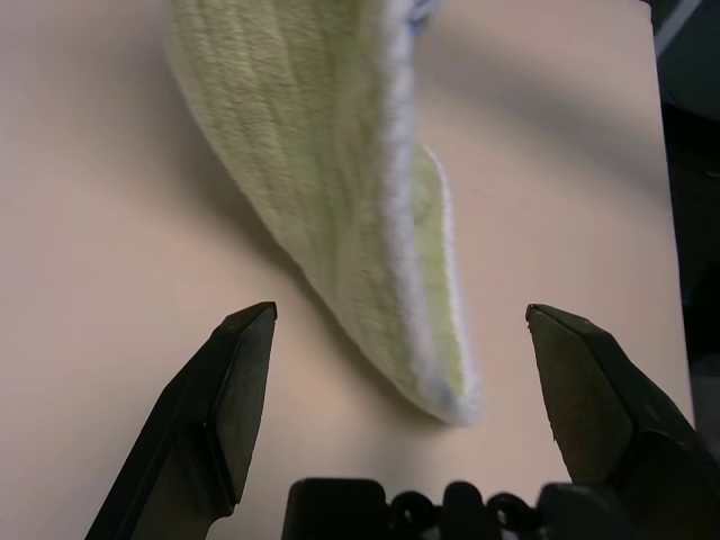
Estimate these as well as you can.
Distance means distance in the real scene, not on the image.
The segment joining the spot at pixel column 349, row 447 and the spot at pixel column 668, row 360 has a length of 17cm.
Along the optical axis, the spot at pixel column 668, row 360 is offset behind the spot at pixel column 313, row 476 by 6cm.
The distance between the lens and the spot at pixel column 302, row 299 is 20cm.
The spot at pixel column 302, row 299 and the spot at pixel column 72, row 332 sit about 9cm from each other.
